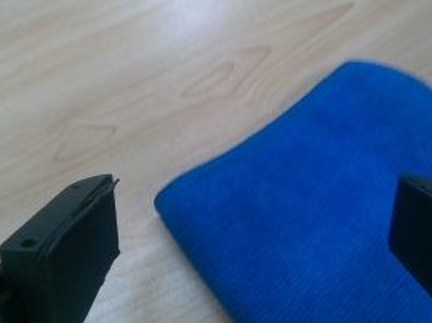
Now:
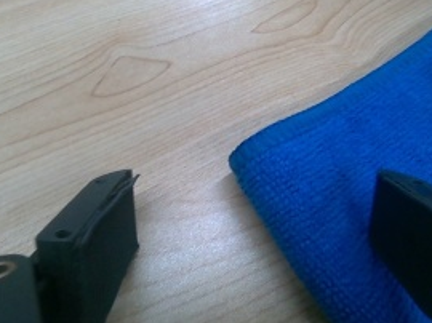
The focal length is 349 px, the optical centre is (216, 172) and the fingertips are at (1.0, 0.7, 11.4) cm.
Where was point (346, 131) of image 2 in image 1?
[247, 174]
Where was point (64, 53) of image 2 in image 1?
[33, 127]
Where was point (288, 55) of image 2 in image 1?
[209, 113]
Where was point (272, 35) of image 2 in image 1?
[196, 98]
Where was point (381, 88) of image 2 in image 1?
[277, 136]
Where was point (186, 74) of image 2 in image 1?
[128, 136]
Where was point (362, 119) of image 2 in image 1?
[261, 160]
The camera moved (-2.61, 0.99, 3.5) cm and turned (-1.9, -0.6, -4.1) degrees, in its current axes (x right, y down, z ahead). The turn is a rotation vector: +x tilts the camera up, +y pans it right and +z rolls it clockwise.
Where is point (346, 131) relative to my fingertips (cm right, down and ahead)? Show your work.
In image 1: (247, 174)
Lens distortion: small
Corrected for the turn = (247, 174) rotated by (1.9, 0.6, 4.1) degrees = (251, 165)
Disparity in x = 251 - 346 = -95 px
Pixels from centre = 251 - 216 = 35 px
Depth = (focal length * move right - pixels from centre * move ahead) / disparity = (349 * (-2.61) - 35 * 3.5) / (-95) = (-910.89 - 122.5) / (-95) = -1033.39 / (-95) = 10.9 cm
Right of the camera = (x - centre x) * depth / focal length = (346 - 216) * 10.9 / 349 = 4.1 cm
Down from the camera = (y - centre y) * depth / focal length = (131 - 172) * 10.9 / 349 = -1.3 cm
Offset = (right, down, depth) - fingertips = (4.1, -1.3, 10.9) - (1.0, 0.7, 11.4) = (3.1, -2.0, -0.5) cm
Between the fingers? no
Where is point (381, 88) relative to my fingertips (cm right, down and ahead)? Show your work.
In image 1: (277, 136)
Lens distortion: small
Corrected for the turn = (277, 136) rotated by (1.9, 0.6, 4.1) degrees = (284, 129)
Disparity in x = 284 - 381 = -97 px
Pixels from centre = 284 - 216 = 68 px
Depth = (focal length * move right - pixels from centre * move ahead) / disparity = (349 * (-2.61) - 68 * 3.5) / (-97) = (-910.89 - 238) / (-97) = -1148.89 / (-97) = 11.8 cm
Right of the camera = (x - centre x) * depth / focal length = (381 - 216) * 11.8 / 349 = 5.6 cm
Down from the camera = (y - centre y) * depth / focal length = (88 - 172) * 11.8 / 349 = -2.8 cm
Offset = (right, down, depth) - fingertips = (5.6, -2.8, 11.8) - (1.0, 0.7, 11.4) = (4.6, -3.5, 0.4) cm
Between the fingers? no
